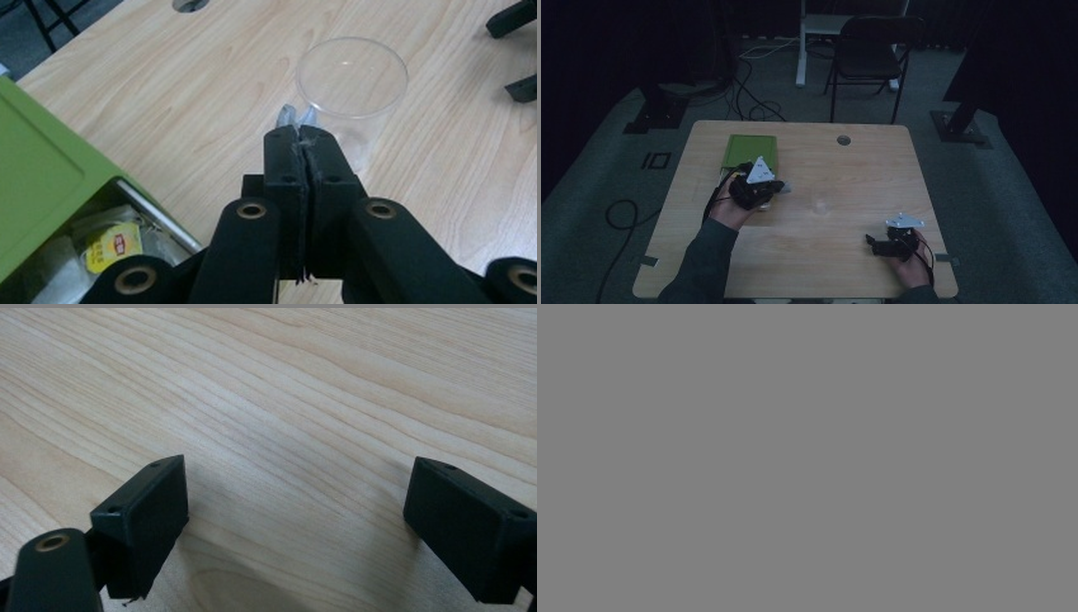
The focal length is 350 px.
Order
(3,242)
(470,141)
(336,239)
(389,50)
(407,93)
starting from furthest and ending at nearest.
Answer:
(407,93) > (470,141) > (389,50) > (3,242) > (336,239)

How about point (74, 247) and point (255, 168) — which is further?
point (255, 168)

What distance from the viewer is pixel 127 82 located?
37.4cm

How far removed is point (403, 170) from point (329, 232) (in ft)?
0.739

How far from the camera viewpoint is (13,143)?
0.591 feet

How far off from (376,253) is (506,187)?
26.3 centimetres

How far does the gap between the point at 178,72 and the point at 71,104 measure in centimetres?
11.9

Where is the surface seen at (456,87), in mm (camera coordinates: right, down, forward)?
(176, -61, 324)

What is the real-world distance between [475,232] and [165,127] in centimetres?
27.7

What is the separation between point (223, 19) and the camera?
1.350ft

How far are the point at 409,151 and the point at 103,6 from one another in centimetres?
159.6

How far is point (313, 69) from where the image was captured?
245 mm

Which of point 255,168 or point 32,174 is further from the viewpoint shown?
point 255,168

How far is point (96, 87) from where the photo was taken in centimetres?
37.5

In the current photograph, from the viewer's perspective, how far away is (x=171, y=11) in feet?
1.414

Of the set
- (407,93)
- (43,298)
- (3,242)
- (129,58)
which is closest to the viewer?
(3,242)

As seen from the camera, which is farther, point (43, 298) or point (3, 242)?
point (43, 298)

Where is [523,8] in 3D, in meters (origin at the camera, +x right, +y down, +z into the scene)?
(0.235, -0.132, 0.318)

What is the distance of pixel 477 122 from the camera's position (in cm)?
30.2

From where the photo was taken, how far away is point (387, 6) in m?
0.393

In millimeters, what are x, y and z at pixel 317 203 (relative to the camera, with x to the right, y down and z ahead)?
(11, 12, 81)

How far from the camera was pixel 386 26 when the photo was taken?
1.237 feet

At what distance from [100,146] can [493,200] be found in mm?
343
